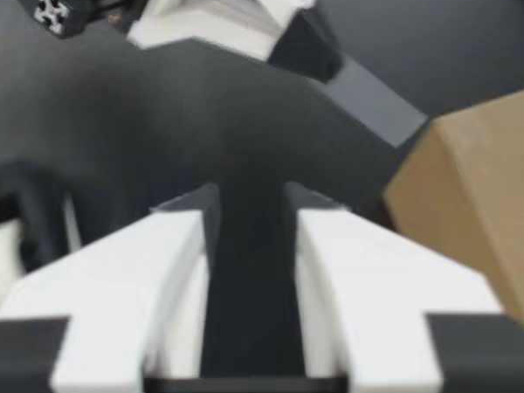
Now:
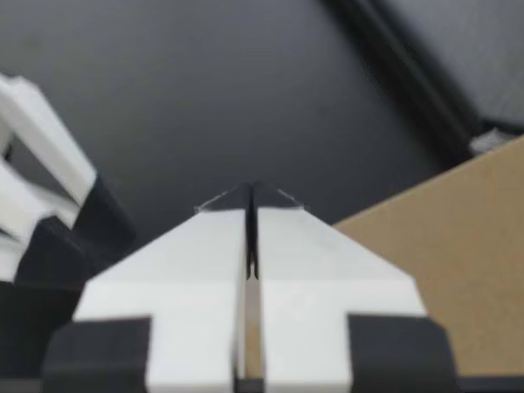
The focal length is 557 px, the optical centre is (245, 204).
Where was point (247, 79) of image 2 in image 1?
out of view
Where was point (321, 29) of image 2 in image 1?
out of view
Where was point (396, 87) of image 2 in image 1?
out of view
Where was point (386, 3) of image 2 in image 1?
out of view
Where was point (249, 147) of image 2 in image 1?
[408, 36]
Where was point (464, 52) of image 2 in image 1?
out of view
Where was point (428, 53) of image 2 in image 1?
out of view
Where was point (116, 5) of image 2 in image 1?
out of view
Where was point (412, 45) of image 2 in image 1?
out of view
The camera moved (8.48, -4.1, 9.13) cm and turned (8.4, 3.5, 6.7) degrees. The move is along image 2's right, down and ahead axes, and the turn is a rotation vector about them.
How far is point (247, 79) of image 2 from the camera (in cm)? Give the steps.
Same point in image 1: out of view, so can't triangulate
Depth ≈ 38.3 cm
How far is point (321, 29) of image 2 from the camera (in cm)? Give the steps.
Same point in image 1: out of view, so can't triangulate
Depth ≈ 40.0 cm
